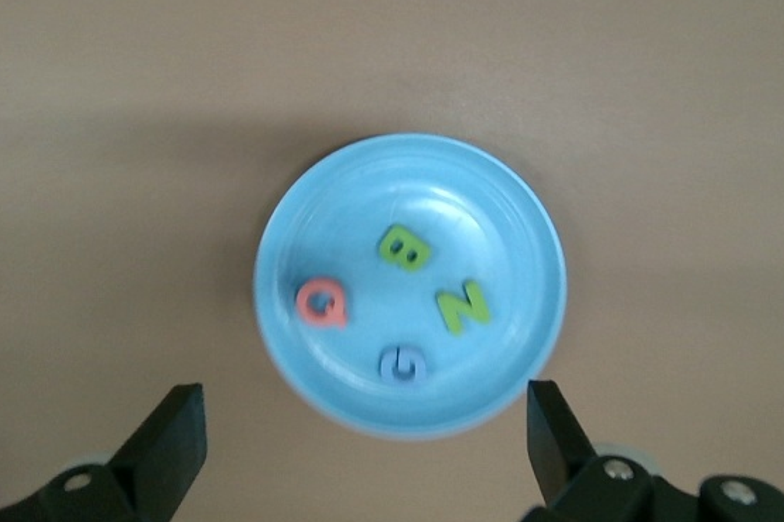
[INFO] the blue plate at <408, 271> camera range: 36.8 cm
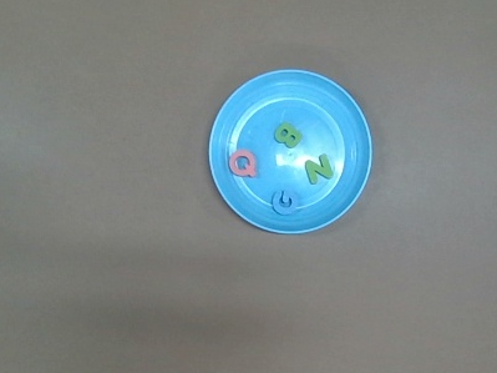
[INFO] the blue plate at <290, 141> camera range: 60.2 cm
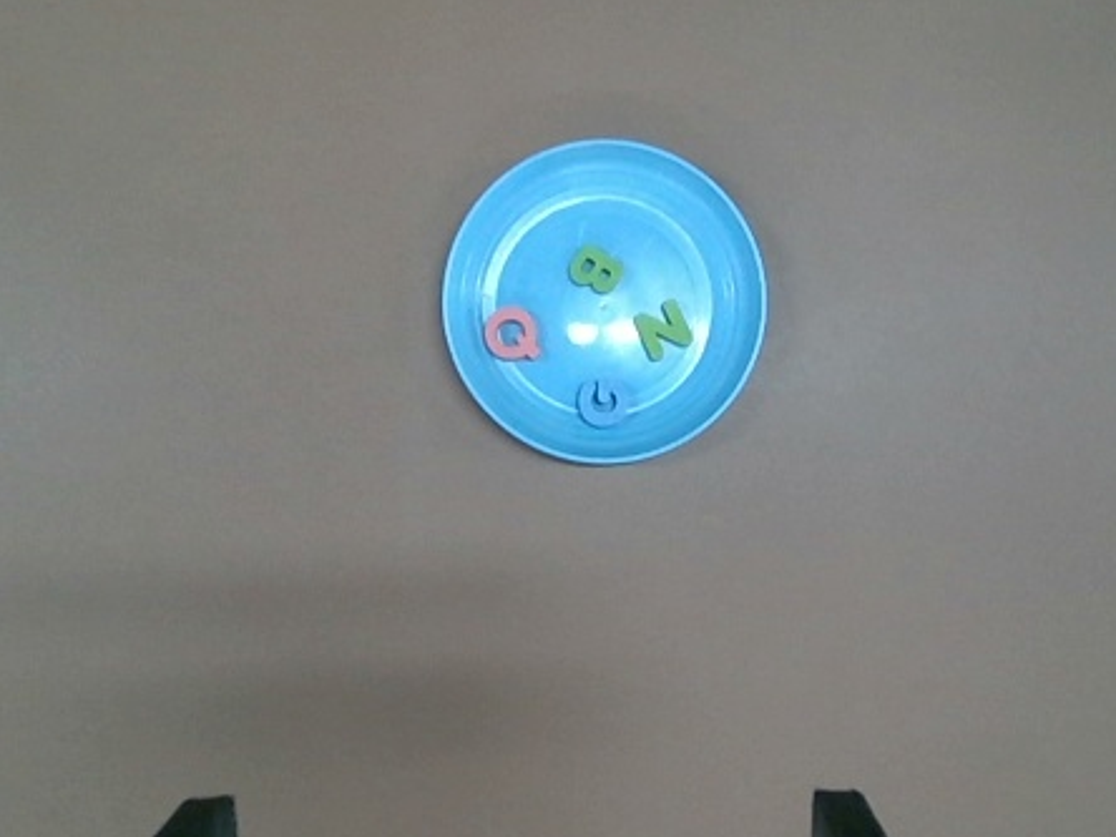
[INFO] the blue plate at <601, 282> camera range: 61.3 cm
